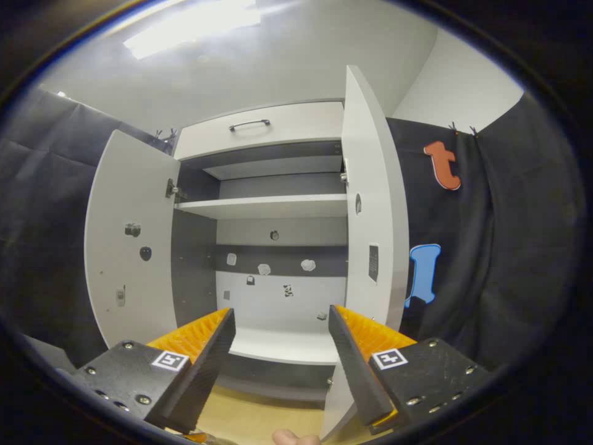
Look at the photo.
Q1. Looking at this photo, what's the depth of the surface at (321, 285)?
A1. 0.666 meters

Q2. Order the surface at (365, 254) and the surface at (167, 148) by distance to the camera: which is closest?
A2. the surface at (365, 254)

Q3. Please tell me the depth of the surface at (128, 165) as seen from the camera.
A3. 0.317 meters

Q4. Please give distance of the surface at (311, 177) from the surface at (321, 285).
A4. 0.438 meters

Q5. Is the surface at (257, 170) out past 0.4 meters from the camera? Yes or no?
A5. yes

Q6. Where along the depth axis is the surface at (151, 220), counting from the camera?
A6. 0.408 meters

Q7. At what distance from the camera does the surface at (311, 177) appear?
A7. 0.697 meters

